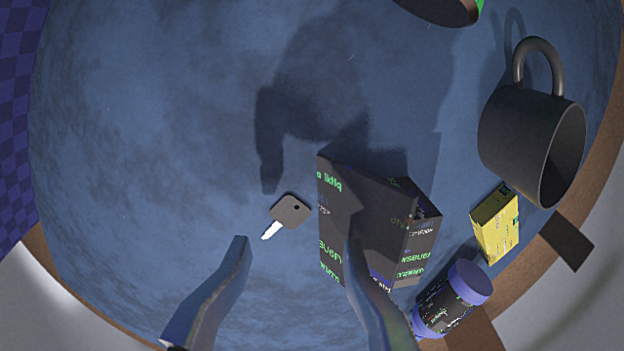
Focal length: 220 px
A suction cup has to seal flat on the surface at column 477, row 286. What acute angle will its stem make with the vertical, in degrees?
90 degrees
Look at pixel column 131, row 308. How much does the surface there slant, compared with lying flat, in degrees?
0 degrees
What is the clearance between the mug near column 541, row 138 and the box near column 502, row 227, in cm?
1.6 cm
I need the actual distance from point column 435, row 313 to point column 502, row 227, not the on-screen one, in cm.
11.6 cm
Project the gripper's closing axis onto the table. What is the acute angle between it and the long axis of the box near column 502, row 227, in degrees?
50 degrees
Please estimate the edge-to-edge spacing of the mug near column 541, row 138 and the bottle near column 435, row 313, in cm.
10.3 cm
